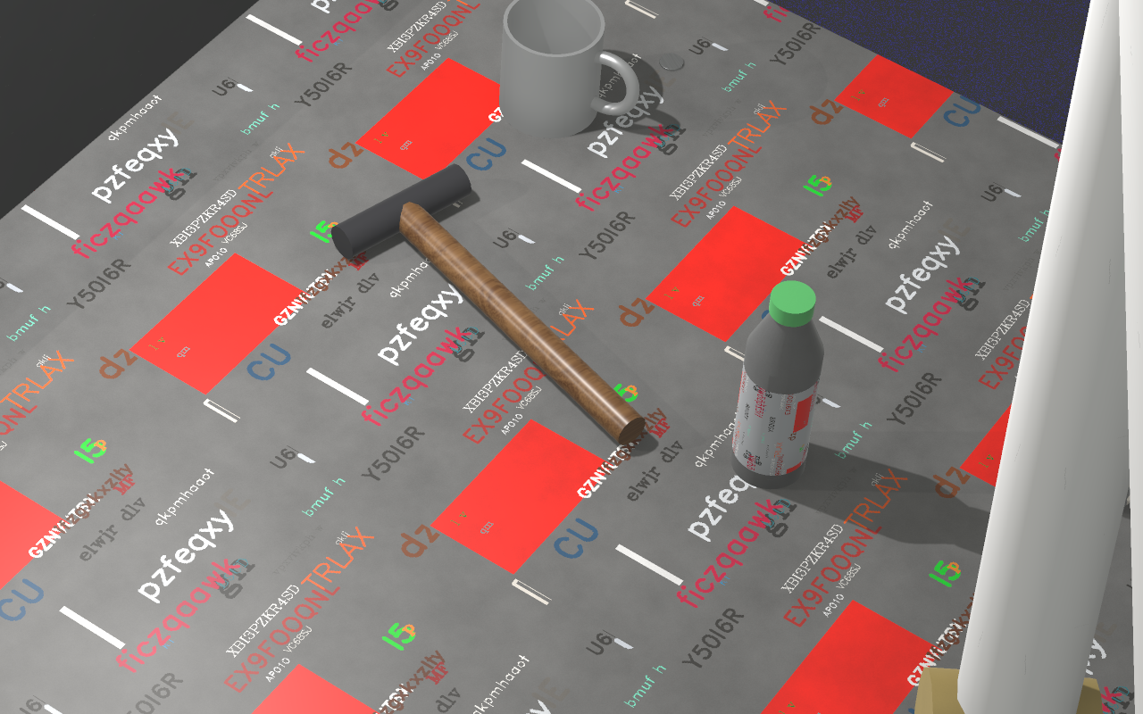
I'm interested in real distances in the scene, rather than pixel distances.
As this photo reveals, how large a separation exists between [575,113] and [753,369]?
364mm

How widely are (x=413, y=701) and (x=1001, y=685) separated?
45.6 centimetres

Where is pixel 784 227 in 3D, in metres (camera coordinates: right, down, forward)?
(0.160, -0.097, 2.362)

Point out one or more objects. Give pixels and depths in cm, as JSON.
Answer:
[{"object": "bottle", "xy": [779, 391], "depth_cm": 211.4}, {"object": "mug", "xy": [557, 68], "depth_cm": 235.8}]

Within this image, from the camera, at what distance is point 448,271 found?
2290 millimetres

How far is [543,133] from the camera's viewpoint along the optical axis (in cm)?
240.8

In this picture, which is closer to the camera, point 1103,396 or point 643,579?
point 1103,396

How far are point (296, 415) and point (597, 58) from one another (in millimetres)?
375

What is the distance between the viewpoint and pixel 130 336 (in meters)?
2.25

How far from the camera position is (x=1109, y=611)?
2136 millimetres

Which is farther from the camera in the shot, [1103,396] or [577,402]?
[577,402]

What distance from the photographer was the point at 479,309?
227.8 cm

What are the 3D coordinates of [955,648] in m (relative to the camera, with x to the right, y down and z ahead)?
(0.257, 0.195, 2.108)

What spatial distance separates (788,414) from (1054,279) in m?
0.56

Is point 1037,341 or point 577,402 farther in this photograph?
point 577,402

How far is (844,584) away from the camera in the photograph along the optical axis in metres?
2.14

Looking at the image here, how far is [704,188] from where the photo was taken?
7.824 feet

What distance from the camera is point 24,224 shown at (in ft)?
7.62
